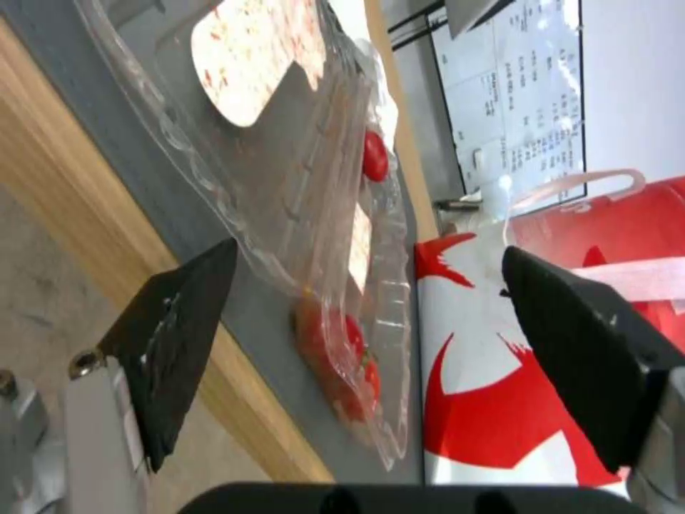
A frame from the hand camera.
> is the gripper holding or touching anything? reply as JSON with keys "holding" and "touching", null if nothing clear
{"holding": null, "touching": null}
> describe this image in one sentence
A wrist-camera view of a two-finger gripper over a grey, wood-edged surface with a clear plastic container holding small red tomatoes, next to a red and white bag and a whiteboard with writing.
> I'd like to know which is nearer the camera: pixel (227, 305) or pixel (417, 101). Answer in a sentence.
Pixel (227, 305) is closer to the camera.
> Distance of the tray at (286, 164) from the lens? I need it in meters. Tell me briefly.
Roughly 0.18 m.
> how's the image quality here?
It's well lit but a bit soft, with some glare on the shiny plastic and the whiteboard.
